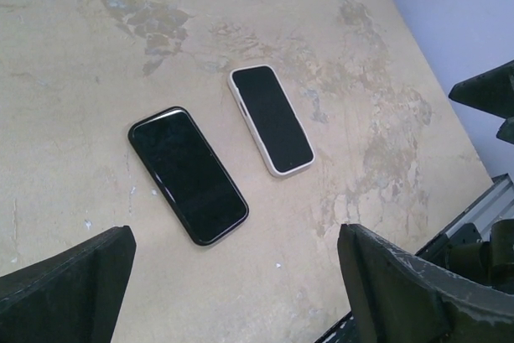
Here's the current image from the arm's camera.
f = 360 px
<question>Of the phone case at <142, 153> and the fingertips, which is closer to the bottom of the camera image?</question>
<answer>The fingertips.</answer>
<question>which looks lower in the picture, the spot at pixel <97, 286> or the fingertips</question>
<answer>The spot at pixel <97, 286>.</answer>
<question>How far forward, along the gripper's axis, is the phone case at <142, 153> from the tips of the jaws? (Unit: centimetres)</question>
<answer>18.5</answer>
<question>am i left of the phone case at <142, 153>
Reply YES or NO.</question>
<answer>NO.</answer>
